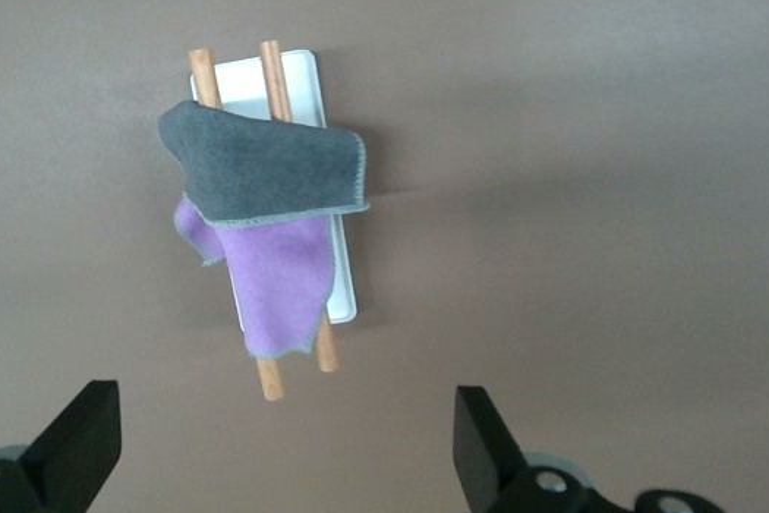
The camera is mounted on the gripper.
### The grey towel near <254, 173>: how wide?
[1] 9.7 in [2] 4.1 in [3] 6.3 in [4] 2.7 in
4

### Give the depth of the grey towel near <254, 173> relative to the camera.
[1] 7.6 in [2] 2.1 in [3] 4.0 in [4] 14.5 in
4

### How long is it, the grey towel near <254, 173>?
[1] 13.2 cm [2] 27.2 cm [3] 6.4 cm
1

